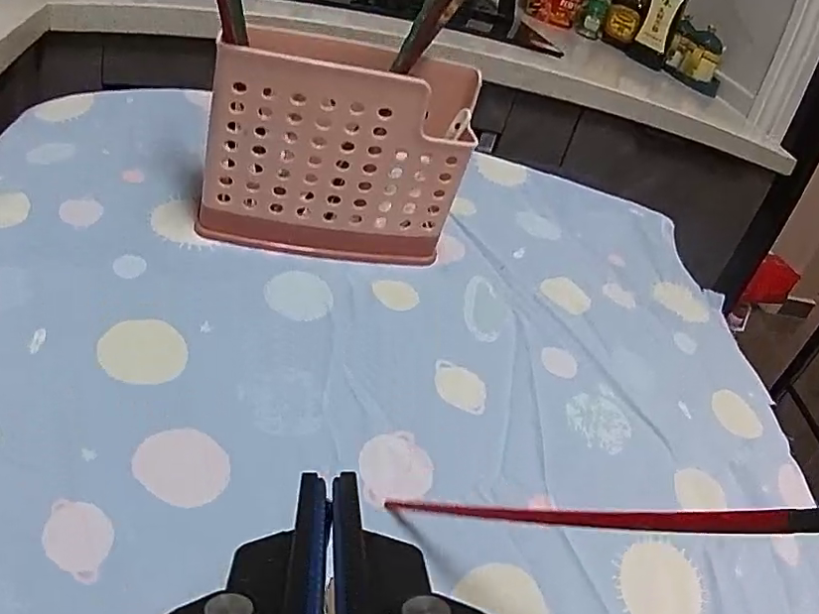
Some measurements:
Which horizontal direction in the frame leads the blue cloth located at 81,400 to the pink perforated utensil holder located at 330,154?
1) left
2) right
Answer:
2
Tell me whether the blue cloth located at 81,400 needs to go down or up in the image to reach the pink perforated utensil holder located at 330,154.
1) up
2) down
Answer:
1
Is the pink perforated utensil holder located at 330,154 more than 0.08 m wide?
1) No
2) Yes
Answer:
2
